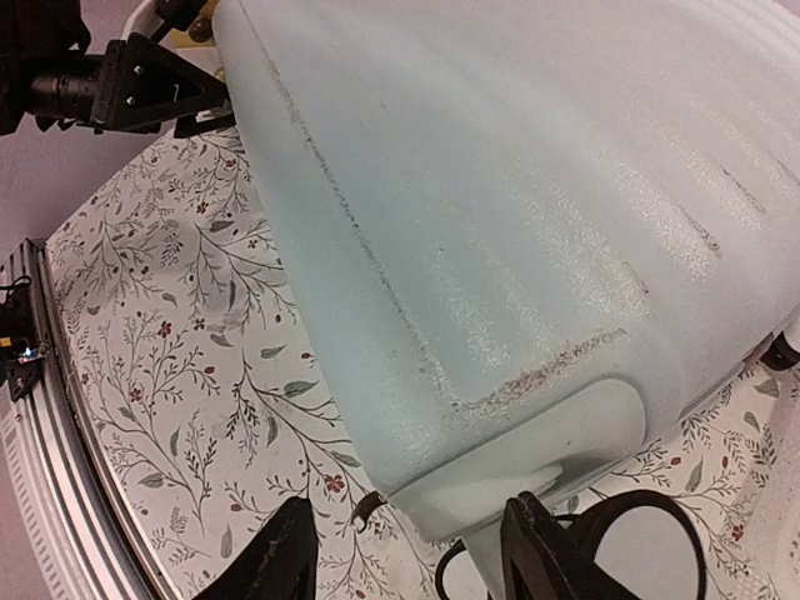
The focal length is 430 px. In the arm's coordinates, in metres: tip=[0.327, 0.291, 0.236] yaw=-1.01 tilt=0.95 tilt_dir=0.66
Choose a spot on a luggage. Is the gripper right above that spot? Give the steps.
Luggage: pixel (500, 225)
Going straight down, the gripper lands at: (409, 516)
Error right in the image ≈ 0.030 m
Error up in the image ≈ 0.073 m
Image right, in the arm's axes = (cos(yaw), sin(yaw)) = (cos(-1.01), sin(-1.01)) = (0.532, -0.847)
Image up, in the arm's axes = (-sin(yaw), cos(yaw)) = (0.847, 0.532)
Move = error right × image right + error up × image up = 0.030 × (0.532, -0.847) + 0.073 × (0.847, 0.532) = (0.078, 0.013) m
New position = tip + move = (0.327, 0.291) + (0.078, 0.013) = (0.405, 0.304) m
Distance to move = √(0.078² + 0.013²) = 0.079 m
Lined up (within 0.02 m)? 0.079 ≥ 0.02, so no
